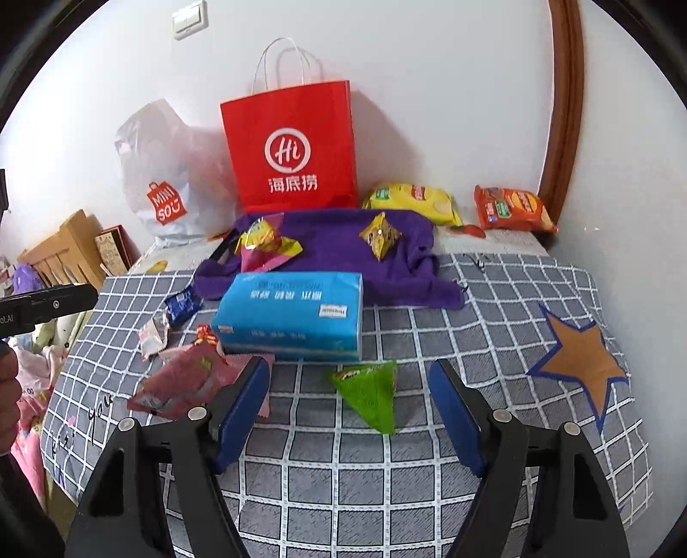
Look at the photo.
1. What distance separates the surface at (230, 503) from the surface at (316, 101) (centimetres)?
52.4
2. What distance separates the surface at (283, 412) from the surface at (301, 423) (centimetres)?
2.3
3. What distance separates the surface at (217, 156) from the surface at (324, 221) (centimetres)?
29.5
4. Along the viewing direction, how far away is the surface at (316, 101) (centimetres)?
33.9
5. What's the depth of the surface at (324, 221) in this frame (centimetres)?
47.7
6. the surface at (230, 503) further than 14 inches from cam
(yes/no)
No
